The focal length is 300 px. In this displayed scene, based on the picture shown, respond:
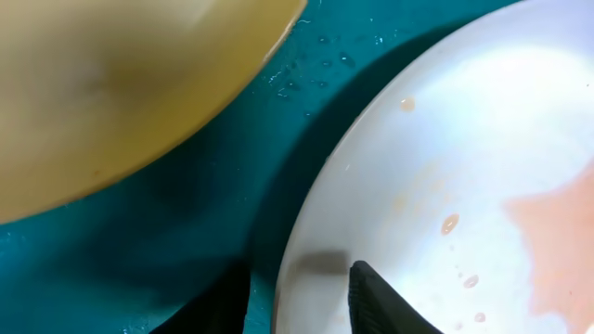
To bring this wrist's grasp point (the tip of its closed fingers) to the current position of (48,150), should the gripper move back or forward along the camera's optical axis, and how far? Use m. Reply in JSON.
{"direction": "back", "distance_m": 0.024}

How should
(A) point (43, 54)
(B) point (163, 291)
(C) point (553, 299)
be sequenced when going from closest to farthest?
1. (A) point (43, 54)
2. (B) point (163, 291)
3. (C) point (553, 299)

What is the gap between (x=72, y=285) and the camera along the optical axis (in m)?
0.086

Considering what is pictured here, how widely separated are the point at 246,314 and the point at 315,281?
0.086ft

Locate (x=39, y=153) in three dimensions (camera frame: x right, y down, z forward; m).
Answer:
(-0.062, -0.003, 0.071)

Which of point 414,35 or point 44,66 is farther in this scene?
point 414,35

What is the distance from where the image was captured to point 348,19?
89 millimetres

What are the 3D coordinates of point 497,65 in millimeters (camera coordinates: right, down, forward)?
(65, -33, 97)

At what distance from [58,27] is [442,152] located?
11.2 cm

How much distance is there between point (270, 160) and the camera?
0.304 feet

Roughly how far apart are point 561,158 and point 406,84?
3.08 inches

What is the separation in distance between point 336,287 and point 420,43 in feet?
0.276

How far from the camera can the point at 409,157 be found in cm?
9.6

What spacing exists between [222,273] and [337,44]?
0.079 meters

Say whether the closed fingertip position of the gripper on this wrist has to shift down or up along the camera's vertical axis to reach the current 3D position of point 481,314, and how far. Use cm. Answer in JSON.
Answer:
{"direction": "down", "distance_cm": 2.6}

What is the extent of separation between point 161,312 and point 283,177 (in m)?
0.057

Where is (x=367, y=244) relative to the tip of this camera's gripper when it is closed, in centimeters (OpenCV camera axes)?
(2.3, -0.9, 0.3)

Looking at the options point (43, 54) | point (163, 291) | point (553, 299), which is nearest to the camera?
point (43, 54)

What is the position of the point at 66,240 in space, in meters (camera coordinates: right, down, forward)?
(-0.065, 0.020, 0.083)

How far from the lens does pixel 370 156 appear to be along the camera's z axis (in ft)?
0.301

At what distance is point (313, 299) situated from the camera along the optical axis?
3.84 inches

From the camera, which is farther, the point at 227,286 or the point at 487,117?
the point at 487,117

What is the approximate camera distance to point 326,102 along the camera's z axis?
93 mm

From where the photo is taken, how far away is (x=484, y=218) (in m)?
0.112

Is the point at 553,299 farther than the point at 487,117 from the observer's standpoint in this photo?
Yes

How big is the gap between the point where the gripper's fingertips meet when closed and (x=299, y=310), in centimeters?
1.2

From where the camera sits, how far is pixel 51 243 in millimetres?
82
